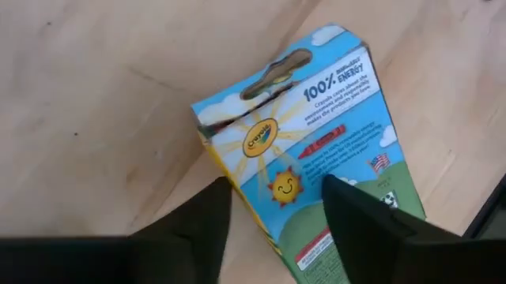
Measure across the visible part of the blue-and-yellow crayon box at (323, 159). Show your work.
Actual size ≈ 6.4 cm
Opposite edges: (248, 206), (390, 119)
Size in the image = sqrt((390 - 248)^2 + (206 - 119)^2) = 167 px
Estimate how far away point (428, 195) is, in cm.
15.2
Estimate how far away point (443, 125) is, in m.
0.144
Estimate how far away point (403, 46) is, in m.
0.125
